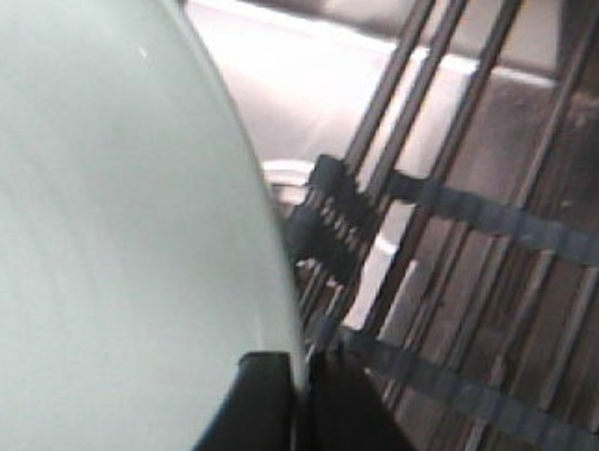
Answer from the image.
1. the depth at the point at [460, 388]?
Maybe 34.2 cm.
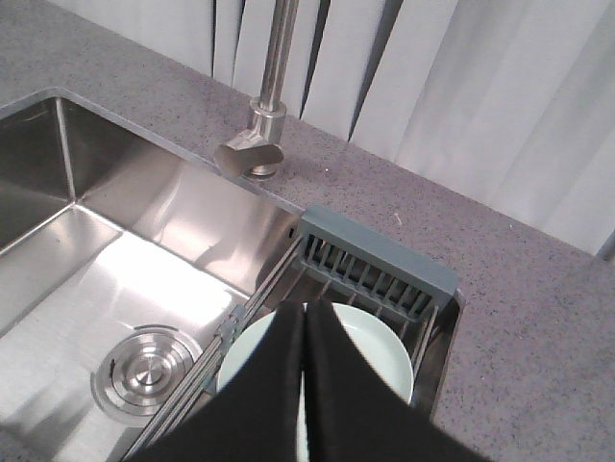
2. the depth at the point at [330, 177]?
Maybe 62.6 cm.
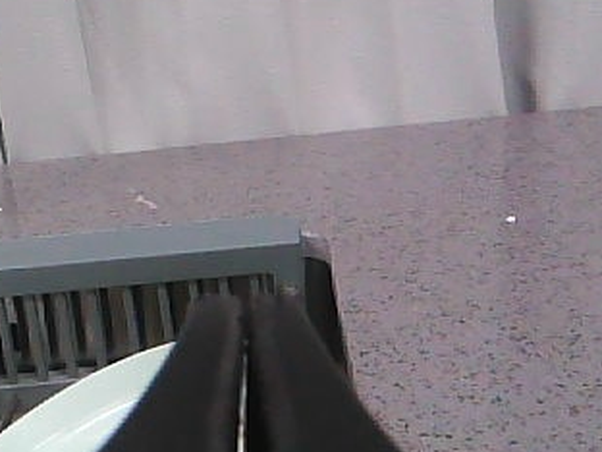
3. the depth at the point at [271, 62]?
Maybe 66.2 cm.
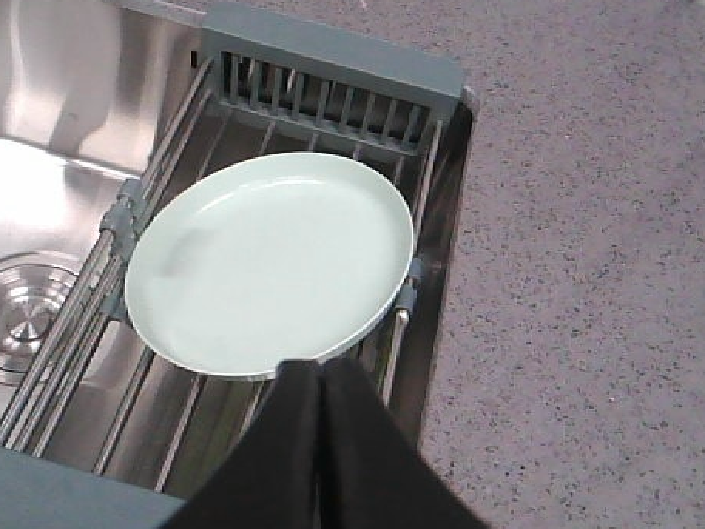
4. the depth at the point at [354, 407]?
Maybe 9.9 cm.
